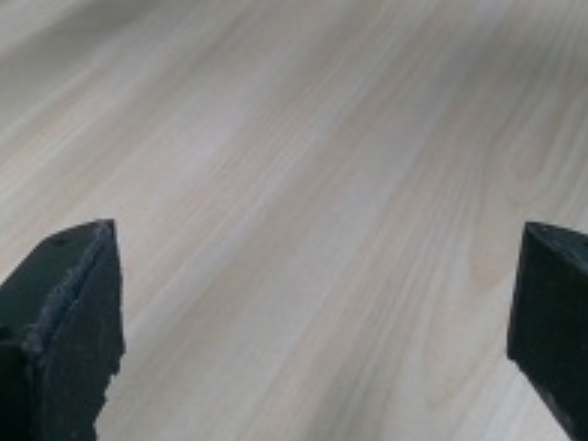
the surface at (103, 130) depth (from camera) (inches): 8.7
range the surface at (28, 79) to the surface at (496, 406) (inches): 7.5
the surface at (169, 154) to the surface at (202, 358) depth separation (inches): 1.8
d(the surface at (472, 259), the surface at (169, 154)) (inches): 4.1
spatial distance the surface at (202, 358) to the surface at (73, 85) (inches): 4.7
